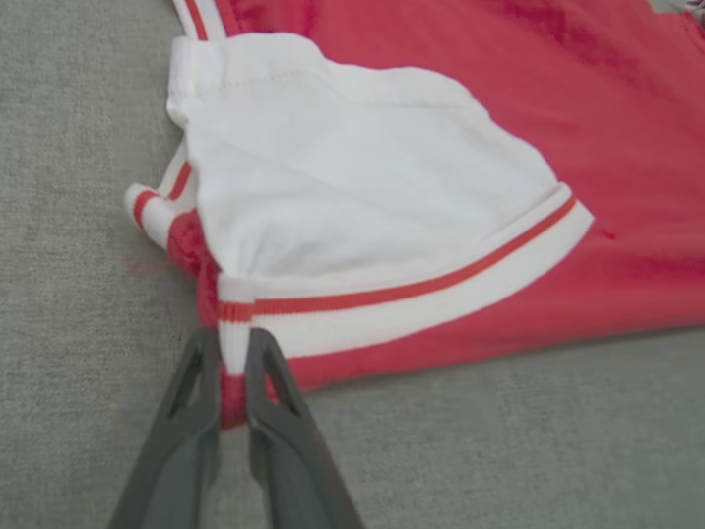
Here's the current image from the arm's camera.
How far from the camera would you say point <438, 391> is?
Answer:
That's 16.0 cm.
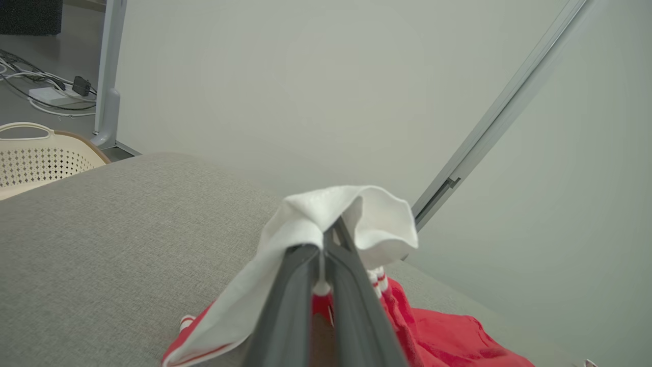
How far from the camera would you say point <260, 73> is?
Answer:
That's 68.1 cm.
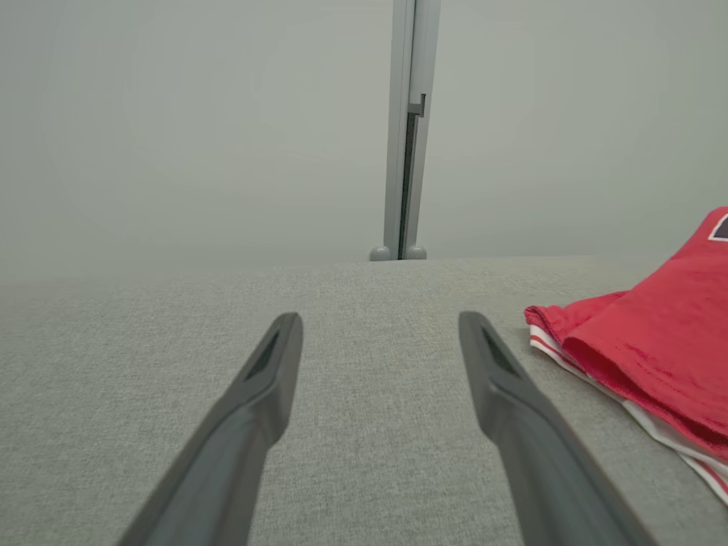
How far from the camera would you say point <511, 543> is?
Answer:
That's 15.0 cm.
